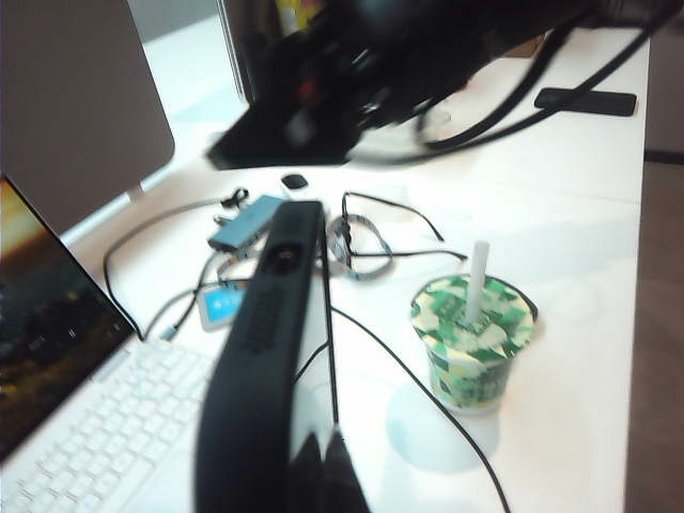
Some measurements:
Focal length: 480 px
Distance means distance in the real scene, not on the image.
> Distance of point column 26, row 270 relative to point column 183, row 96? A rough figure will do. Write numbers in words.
thirty-one inches
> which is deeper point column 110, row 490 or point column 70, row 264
point column 70, row 264
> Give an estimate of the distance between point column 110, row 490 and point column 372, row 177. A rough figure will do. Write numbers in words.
twenty-one inches
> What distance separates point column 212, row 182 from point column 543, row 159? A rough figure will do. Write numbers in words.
twenty-one inches
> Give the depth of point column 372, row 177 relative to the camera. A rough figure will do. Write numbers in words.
thirty inches
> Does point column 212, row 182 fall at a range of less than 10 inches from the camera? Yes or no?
no
